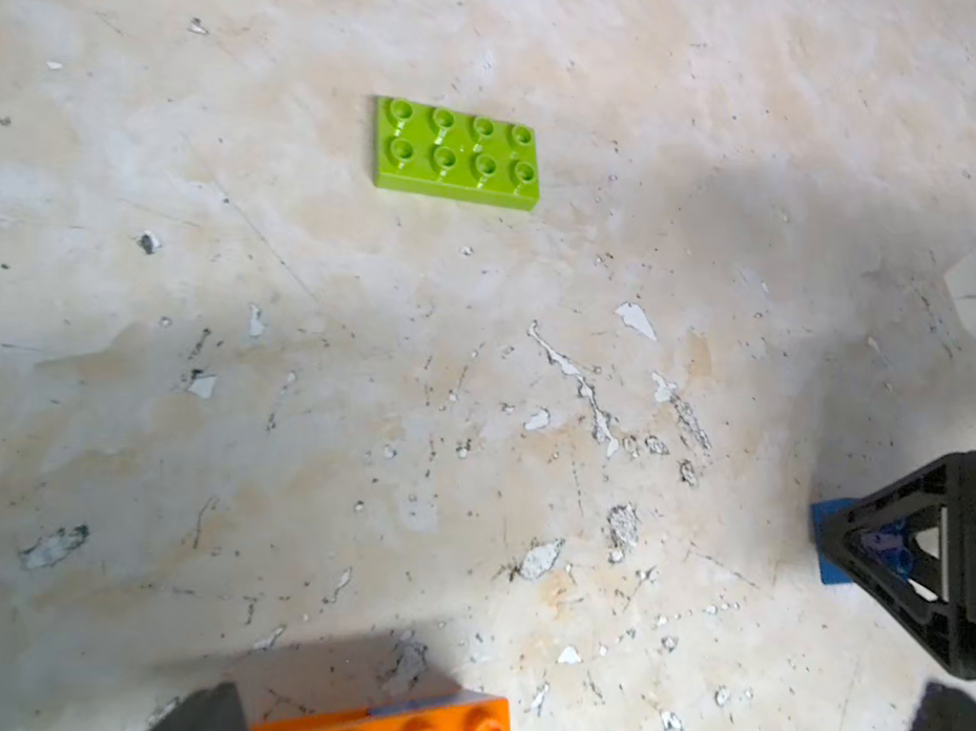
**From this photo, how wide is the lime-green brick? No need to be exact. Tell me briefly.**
Measured across, the lime-green brick comes to 3 cm.

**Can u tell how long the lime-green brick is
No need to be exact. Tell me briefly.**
The physical length of the lime-green brick comes to roughly 6 cm.

